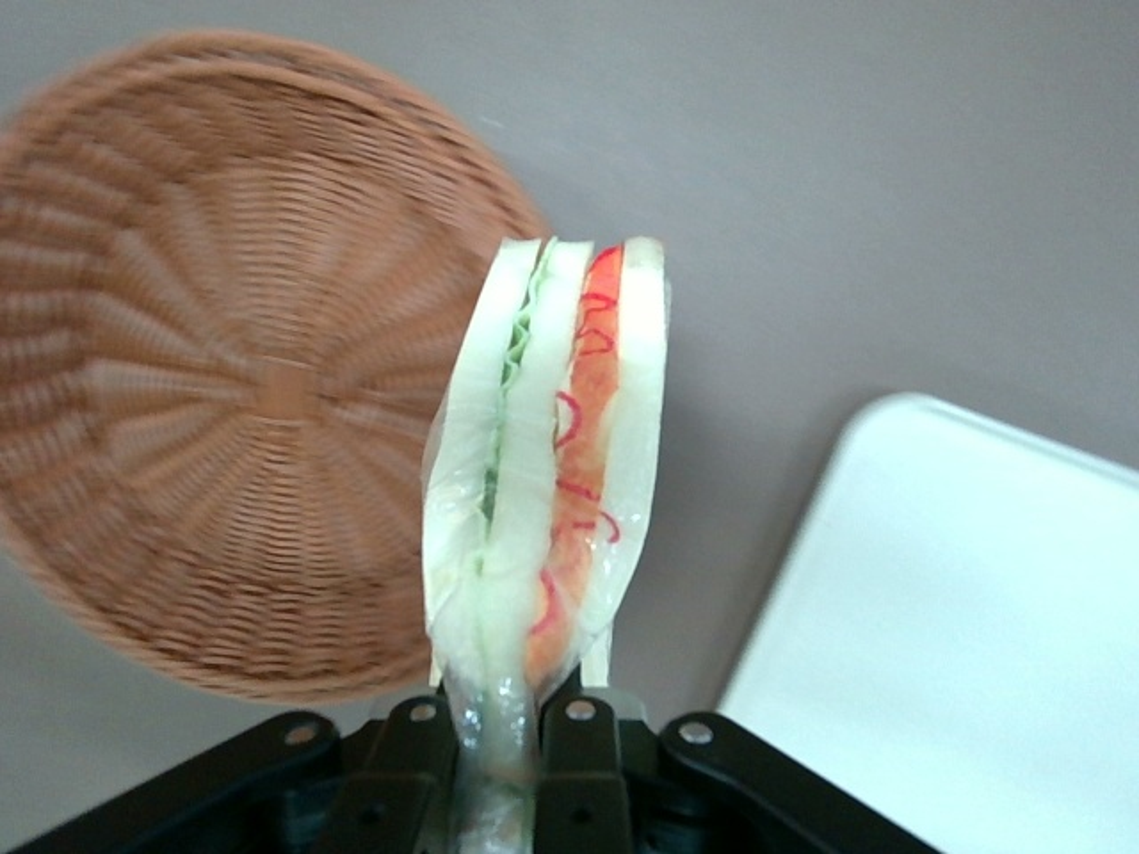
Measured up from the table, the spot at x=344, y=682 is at 5.3 cm.
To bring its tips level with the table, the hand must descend 19.4 cm.
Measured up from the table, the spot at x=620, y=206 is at 0.0 cm.
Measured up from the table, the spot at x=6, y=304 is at 3.9 cm.
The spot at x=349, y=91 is 6.1 cm above the table.
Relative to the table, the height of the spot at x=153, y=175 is 2.0 cm.
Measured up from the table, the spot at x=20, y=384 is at 3.4 cm.
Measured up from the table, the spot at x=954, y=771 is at 0.0 cm.
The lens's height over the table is 34.1 cm.
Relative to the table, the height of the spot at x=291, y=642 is 3.3 cm.
